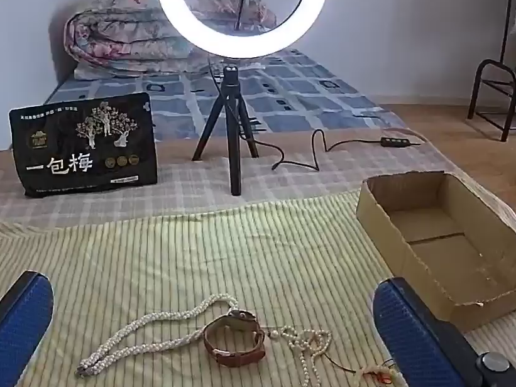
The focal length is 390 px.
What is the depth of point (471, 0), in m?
1.747
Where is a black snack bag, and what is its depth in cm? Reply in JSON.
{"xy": [85, 144], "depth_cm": 59.9}
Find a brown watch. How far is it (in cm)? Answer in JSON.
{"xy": [236, 338], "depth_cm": 37.0}
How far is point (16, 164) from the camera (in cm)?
57.1
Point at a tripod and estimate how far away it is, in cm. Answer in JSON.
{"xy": [233, 132], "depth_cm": 62.4}
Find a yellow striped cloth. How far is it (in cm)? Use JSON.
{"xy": [146, 261], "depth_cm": 47.3}
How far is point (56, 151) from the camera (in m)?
0.588
